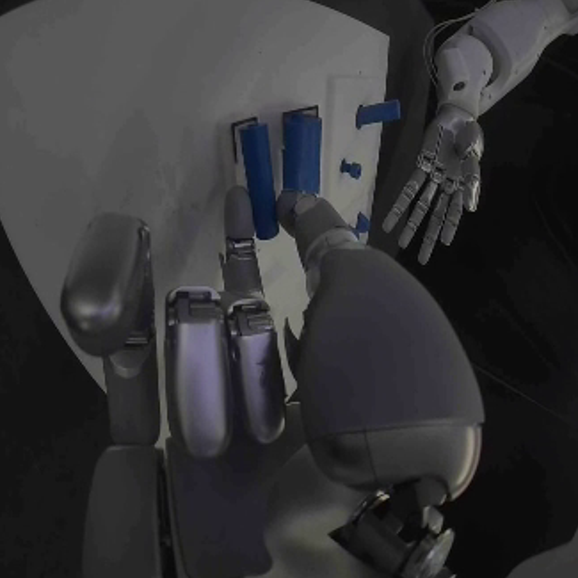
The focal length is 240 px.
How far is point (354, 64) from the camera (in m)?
0.21
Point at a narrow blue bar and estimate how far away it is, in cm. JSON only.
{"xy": [299, 150], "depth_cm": 15.2}
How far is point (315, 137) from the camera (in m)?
0.15
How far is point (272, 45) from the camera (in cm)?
13.6
